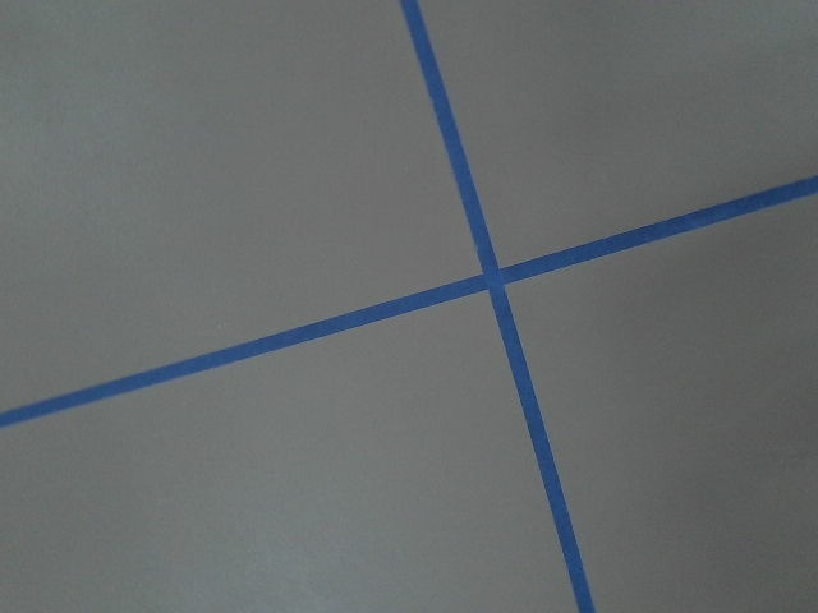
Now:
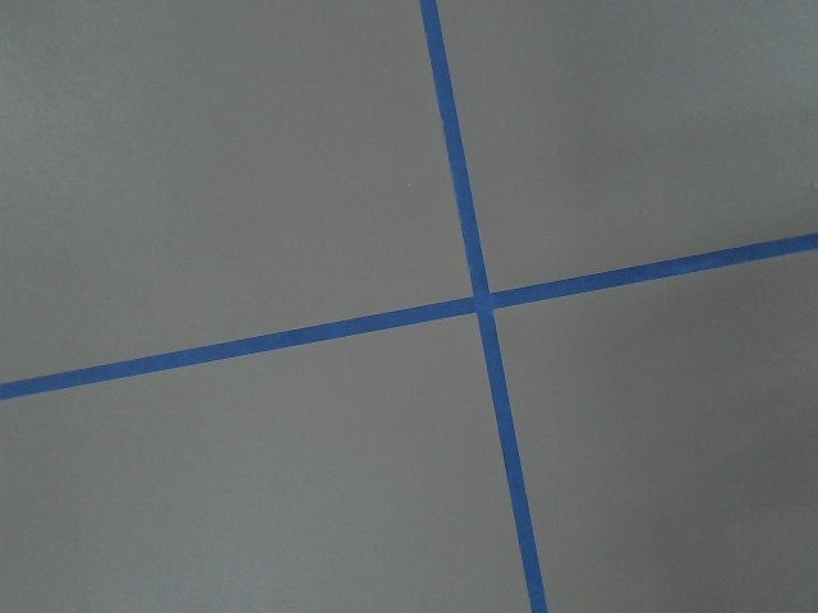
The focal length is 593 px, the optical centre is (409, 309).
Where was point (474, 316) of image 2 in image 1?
[486, 293]
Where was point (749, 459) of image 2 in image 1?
[781, 409]
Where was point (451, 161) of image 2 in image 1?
[446, 139]
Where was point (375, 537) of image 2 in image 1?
[410, 518]
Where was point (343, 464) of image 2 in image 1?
[371, 450]
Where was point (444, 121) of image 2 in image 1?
[434, 100]
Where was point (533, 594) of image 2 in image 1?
[571, 561]
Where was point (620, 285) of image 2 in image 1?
[631, 247]
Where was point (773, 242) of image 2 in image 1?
[789, 185]
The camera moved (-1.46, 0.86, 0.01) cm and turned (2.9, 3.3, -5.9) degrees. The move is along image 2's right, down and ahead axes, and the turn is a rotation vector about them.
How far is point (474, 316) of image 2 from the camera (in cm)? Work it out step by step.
In image 1: (486, 293)
Lens distortion: small
Corrected for the turn = (486, 293) rotated by (-2.9, -3.3, 5.9) degrees = (451, 329)
Disparity in x = 451 - 474 = -23 px
Pixels from centre = 451 - 409 = 42 px
Depth = (focal length · move right - pixels from centre · move ahead) / disparity = (593 · (-1.46) - 42 · 0.01) / (-23) = (-865.78 - 0.42) / (-23) = -866.2 / (-23) = 37.7 cm
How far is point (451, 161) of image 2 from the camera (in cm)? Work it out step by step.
In image 1: (446, 139)
Lens distortion: small
Corrected for the turn = (446, 139) rotated by (-2.9, -3.3, 5.9) degrees = (427, 174)
Disparity in x = 427 - 451 = -24 px
Pixels from centre = 427 - 409 = 18 px
Depth = (focal length · move right - pixels from centre · move ahead) / disparity = (593 · (-1.46) - 18 · 0.01) / (-24) = (-865.78 - 0.18) / (-24) = -865.96 / (-24) = 36.1 cm
